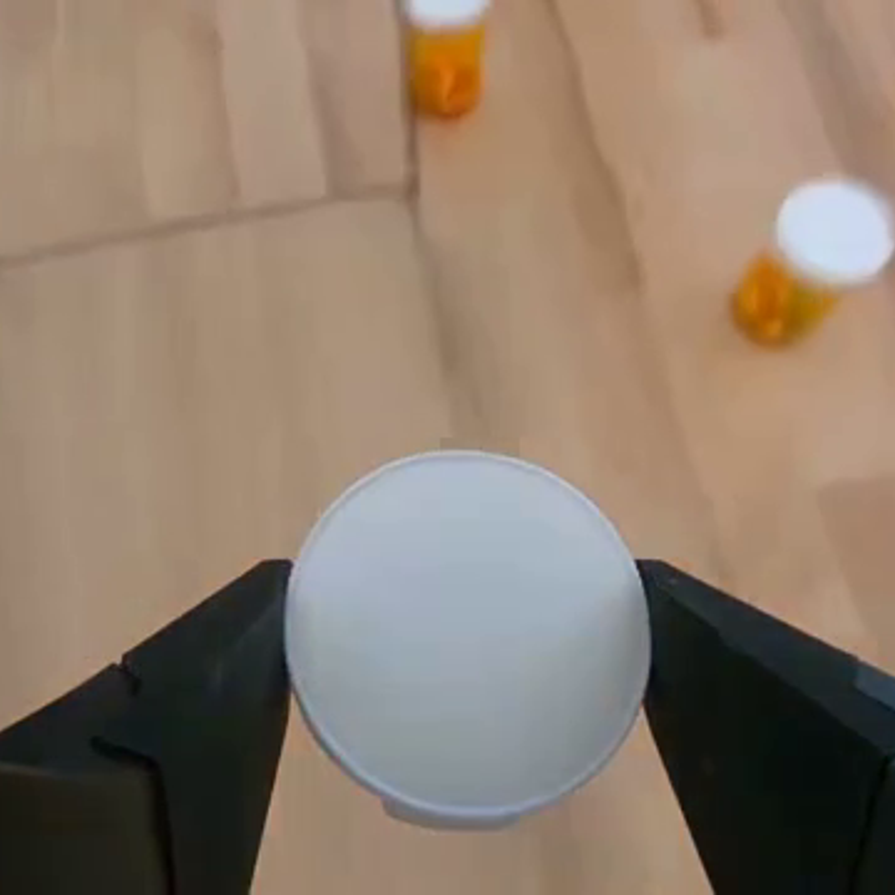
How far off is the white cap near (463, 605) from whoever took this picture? 9.4 centimeters
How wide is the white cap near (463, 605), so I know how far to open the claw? 4.2 centimeters
